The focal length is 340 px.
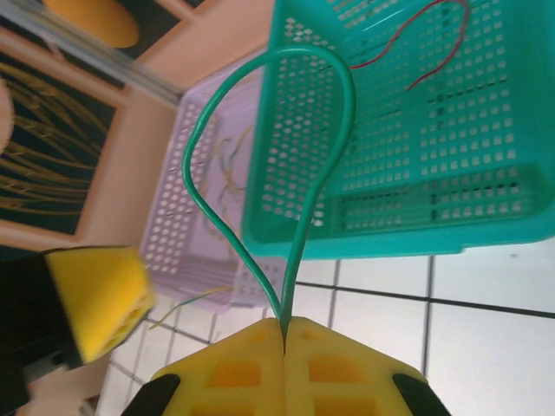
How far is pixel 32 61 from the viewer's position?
2.223 feet

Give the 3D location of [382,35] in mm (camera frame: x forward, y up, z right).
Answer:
(418, 217, 130)

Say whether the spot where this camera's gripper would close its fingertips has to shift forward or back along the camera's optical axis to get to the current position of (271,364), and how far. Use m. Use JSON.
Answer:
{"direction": "back", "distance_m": 0.026}

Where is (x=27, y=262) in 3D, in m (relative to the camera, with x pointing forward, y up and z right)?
(0.170, -0.025, -0.125)

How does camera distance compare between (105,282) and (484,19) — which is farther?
(484,19)

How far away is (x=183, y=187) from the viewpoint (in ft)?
1.924

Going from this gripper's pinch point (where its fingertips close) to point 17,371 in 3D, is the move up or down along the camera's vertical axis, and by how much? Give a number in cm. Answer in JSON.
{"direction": "down", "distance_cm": 3.9}

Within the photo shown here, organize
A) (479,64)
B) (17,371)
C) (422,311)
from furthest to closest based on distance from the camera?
(479,64) → (422,311) → (17,371)

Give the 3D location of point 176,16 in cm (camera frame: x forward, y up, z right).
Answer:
(62.4, 36.0, -18.5)

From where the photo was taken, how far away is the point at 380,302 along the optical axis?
0.326 meters

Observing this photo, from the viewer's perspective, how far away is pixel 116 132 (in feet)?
2.574

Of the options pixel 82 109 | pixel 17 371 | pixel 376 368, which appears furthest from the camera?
pixel 82 109

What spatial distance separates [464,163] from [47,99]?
769 mm

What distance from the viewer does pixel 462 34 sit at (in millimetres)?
342

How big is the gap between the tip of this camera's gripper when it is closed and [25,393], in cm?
14.0

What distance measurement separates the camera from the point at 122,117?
0.796 meters

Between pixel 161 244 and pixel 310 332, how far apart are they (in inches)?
20.44

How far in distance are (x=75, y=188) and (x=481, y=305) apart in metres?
0.754

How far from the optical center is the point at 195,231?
1.934 feet

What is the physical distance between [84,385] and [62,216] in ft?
1.180

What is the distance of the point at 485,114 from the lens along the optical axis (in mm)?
305

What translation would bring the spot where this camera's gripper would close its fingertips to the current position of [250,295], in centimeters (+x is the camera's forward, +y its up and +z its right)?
(27.7, -5.7, -3.1)

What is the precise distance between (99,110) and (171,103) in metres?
0.177

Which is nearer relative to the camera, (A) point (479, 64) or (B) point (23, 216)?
(A) point (479, 64)

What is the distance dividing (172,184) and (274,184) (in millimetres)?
278

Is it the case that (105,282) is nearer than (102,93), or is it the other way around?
(105,282)

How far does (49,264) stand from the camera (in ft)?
0.548
